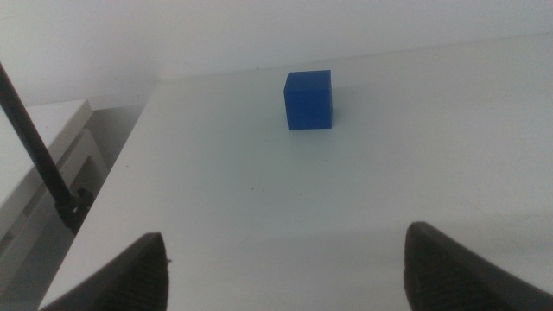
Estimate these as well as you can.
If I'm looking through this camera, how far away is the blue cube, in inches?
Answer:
The depth is 16.1 in.
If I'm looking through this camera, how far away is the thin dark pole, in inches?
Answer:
The depth is 16.3 in.
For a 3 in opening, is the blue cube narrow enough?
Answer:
Yes.
